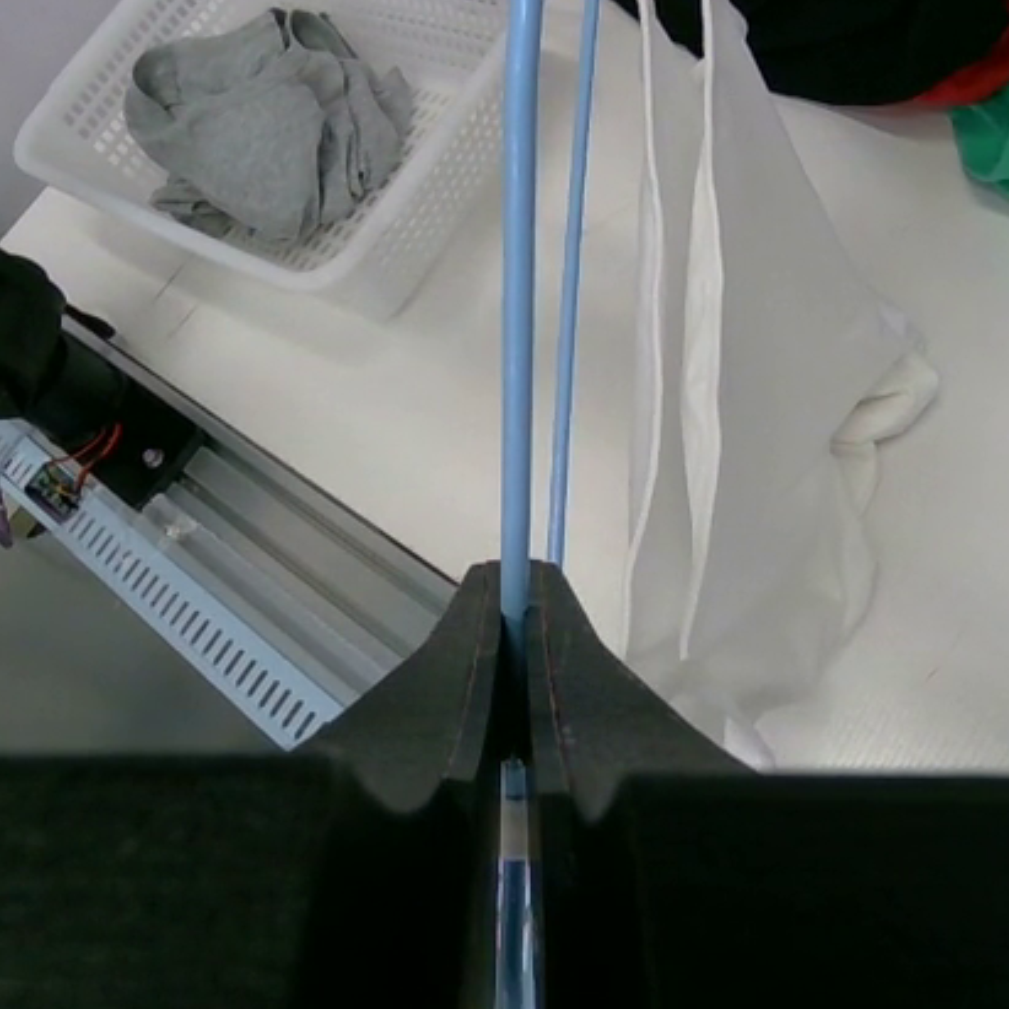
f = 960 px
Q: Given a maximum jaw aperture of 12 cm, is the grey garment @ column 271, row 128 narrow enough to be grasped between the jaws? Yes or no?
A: No.
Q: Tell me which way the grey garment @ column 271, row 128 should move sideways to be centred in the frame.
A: right
